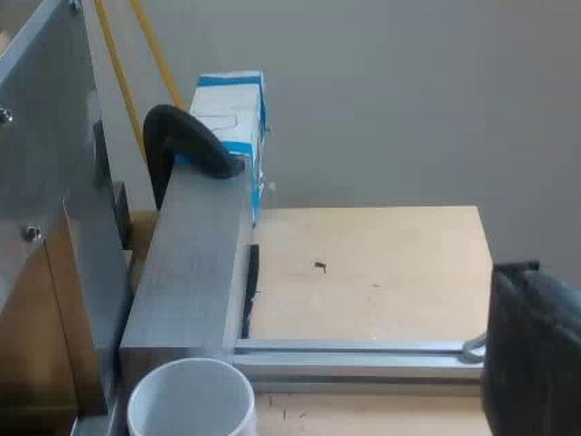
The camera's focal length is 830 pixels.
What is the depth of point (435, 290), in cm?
74.4
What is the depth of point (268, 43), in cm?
119.8
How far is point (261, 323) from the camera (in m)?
0.732
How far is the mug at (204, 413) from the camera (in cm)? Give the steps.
Real size ≈ 8.1 cm
Edges: (127, 413), (256, 413)
Size in pixels = 256 - 127 = 129 px
Distance = focal length · real size / size in pixels = 830 · 8.1 / 129 = 52.1 cm
